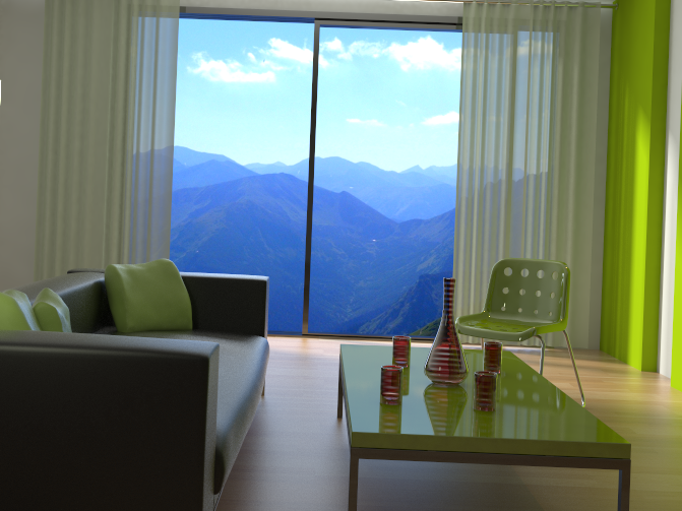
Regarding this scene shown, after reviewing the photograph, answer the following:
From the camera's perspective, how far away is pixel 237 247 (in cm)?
1293

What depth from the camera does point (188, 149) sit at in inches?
500

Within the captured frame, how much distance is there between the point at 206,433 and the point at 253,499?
927 mm

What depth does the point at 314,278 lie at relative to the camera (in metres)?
13.1

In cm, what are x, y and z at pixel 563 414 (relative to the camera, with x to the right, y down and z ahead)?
(73, 52, 301)

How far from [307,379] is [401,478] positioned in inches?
74.2

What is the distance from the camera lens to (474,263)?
265 inches

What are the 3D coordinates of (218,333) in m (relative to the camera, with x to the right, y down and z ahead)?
(-0.59, 0.37, 4.33)

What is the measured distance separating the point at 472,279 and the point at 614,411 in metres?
2.16

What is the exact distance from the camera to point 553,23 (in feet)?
21.8

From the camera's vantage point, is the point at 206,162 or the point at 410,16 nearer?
the point at 410,16

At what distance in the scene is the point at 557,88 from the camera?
6.71 metres

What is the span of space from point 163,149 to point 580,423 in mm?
4495

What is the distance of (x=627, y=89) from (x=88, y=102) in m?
3.92

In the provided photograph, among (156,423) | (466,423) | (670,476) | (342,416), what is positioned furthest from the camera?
(342,416)

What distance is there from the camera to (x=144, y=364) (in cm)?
220

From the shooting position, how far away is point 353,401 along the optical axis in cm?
305

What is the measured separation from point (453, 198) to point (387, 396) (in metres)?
10.0

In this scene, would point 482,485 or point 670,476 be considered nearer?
point 482,485

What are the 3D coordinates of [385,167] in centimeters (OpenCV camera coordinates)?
(64, -128, 1299)

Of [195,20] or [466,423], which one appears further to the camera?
[195,20]

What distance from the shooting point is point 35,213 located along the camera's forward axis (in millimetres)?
6792

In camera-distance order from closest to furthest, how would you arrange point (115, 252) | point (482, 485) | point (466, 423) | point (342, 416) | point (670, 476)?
1. point (466, 423)
2. point (482, 485)
3. point (670, 476)
4. point (342, 416)
5. point (115, 252)
